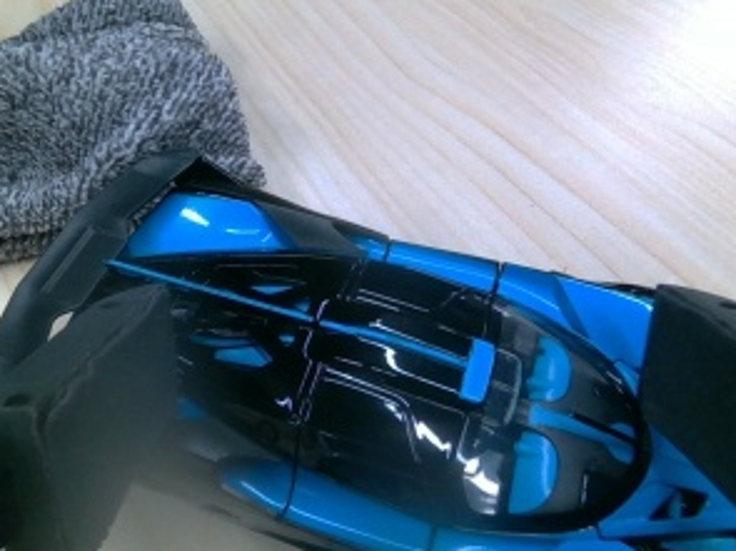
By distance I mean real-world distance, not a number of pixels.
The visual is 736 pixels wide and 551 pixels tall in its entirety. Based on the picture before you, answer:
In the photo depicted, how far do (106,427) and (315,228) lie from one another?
0.219ft

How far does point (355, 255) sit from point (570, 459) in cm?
5.5

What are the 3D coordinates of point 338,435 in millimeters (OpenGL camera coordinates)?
(-5, -27, -90)

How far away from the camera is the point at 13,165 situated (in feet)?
0.481

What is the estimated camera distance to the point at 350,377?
3.62 inches

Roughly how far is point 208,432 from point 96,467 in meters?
0.035

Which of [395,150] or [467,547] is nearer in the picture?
[467,547]

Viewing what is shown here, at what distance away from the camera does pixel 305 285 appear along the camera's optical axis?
0.104 meters

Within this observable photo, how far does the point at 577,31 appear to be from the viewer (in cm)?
20.7

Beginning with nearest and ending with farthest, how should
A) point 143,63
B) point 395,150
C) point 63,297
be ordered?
point 63,297 → point 143,63 → point 395,150

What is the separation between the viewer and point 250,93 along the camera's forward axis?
0.635 ft

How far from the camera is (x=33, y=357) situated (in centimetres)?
6.2

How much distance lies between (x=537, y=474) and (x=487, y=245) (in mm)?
72

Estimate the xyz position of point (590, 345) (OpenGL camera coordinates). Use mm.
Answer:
(43, -13, -105)

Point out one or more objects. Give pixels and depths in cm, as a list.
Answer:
- car [380, 392]: 9.1 cm

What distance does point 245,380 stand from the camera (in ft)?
0.314

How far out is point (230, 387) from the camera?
0.096 meters

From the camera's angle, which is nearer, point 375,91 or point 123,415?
point 123,415
